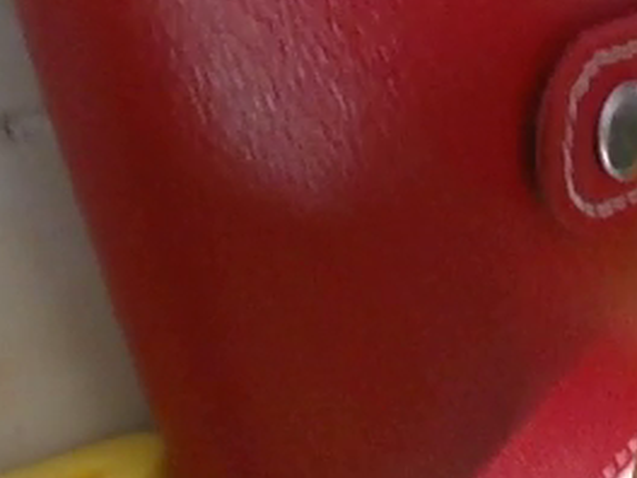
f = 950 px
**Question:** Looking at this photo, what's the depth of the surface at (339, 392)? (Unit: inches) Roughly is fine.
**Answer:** 3 inches

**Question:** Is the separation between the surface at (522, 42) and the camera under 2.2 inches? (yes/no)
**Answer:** No

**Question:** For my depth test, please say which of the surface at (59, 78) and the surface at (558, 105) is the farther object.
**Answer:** The surface at (558, 105)

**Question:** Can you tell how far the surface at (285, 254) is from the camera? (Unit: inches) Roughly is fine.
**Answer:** 3 inches

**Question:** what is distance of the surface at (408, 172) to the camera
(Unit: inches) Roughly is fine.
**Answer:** 3 inches

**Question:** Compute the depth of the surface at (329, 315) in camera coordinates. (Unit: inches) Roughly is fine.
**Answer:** 3 inches

